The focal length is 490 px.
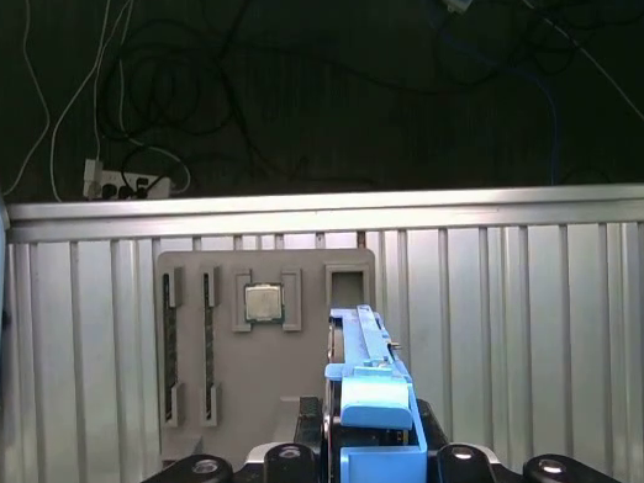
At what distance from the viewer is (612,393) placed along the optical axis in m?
0.474

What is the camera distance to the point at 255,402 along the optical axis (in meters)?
0.473

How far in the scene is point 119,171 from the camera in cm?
131.9

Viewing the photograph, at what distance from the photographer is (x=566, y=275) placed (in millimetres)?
473

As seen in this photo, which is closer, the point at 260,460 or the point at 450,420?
the point at 260,460

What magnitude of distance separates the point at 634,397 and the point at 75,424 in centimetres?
55.3

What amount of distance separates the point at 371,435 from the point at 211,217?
379 millimetres

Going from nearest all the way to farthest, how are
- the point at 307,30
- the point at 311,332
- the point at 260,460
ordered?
1. the point at 260,460
2. the point at 311,332
3. the point at 307,30

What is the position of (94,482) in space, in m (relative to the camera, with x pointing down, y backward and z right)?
(0.236, -0.486, -0.223)

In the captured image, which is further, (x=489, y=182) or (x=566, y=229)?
(x=489, y=182)

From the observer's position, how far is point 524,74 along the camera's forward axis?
1.294 metres

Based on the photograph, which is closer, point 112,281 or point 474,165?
point 112,281

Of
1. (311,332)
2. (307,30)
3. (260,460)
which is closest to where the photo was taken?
(260,460)

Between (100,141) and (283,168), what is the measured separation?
499 millimetres

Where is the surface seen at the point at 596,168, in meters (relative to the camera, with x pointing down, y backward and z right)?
(-0.202, -1.303, 0.755)

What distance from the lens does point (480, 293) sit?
18.69 inches

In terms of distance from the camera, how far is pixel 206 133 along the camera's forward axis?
1.316 metres

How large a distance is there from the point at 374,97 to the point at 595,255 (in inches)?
36.68

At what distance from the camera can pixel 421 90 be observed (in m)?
1.300

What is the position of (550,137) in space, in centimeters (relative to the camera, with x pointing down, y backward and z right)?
(-28.6, -130.1, 62.6)

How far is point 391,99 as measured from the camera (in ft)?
4.272

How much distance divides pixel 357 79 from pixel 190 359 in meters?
1.020

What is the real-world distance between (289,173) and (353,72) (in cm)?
32.2
